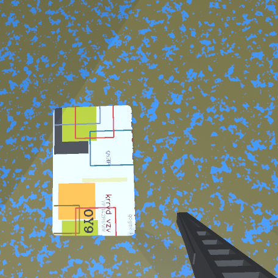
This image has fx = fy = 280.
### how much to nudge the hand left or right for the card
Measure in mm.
2 mm to the right.

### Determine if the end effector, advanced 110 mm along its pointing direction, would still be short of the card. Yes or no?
no

